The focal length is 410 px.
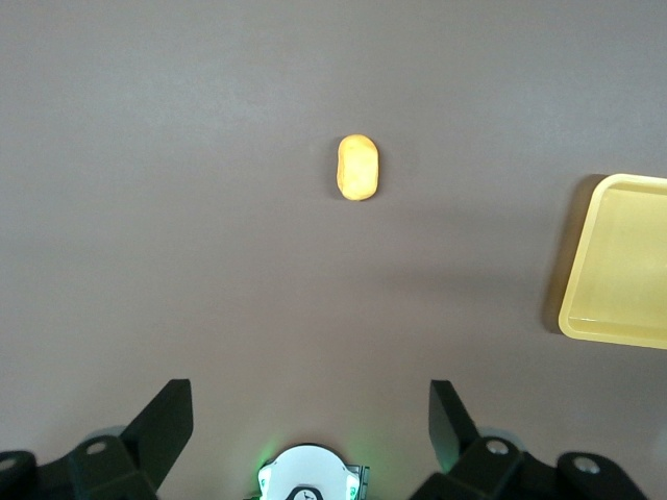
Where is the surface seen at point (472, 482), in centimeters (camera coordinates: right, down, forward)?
(3.0, 5.1, 8.9)

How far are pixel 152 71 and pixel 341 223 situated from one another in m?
0.359

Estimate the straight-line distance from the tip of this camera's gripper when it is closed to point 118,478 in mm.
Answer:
85

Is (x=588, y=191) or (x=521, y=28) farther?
(x=588, y=191)

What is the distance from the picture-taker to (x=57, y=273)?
68.1 centimetres

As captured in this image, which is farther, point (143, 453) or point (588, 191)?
point (588, 191)

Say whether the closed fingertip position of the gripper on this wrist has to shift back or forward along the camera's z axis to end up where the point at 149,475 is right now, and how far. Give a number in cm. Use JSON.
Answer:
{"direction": "back", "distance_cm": 4.5}

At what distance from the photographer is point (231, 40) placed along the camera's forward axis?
576 millimetres

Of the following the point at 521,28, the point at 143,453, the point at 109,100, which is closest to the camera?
the point at 143,453

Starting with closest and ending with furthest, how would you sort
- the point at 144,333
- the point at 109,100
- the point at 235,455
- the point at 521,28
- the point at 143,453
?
the point at 143,453, the point at 521,28, the point at 109,100, the point at 144,333, the point at 235,455

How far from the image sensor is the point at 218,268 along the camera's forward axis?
0.664 m

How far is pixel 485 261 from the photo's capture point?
2.104 ft

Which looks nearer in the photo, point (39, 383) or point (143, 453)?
point (143, 453)

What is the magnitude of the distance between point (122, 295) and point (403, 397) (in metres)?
0.517

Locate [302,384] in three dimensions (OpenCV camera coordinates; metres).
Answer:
(-0.060, 0.230, 0.711)

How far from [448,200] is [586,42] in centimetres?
28.2

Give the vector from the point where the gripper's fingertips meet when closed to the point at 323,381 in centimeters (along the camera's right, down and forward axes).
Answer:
(-1.3, 16.1, 54.3)

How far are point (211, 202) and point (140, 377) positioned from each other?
1.158 ft

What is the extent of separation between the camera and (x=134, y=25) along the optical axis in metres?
0.578

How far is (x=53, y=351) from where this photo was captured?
0.720 m

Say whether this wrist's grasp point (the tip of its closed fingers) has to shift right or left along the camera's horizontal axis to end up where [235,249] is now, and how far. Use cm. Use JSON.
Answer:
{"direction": "left", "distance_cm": 15.4}

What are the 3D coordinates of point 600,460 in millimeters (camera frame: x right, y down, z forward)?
(63, 49, 95)

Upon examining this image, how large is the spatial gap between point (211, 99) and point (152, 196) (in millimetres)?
179

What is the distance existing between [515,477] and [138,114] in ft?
2.210

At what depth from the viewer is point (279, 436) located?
74.2 centimetres

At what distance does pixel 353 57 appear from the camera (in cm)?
57.5

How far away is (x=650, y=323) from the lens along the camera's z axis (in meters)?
0.656
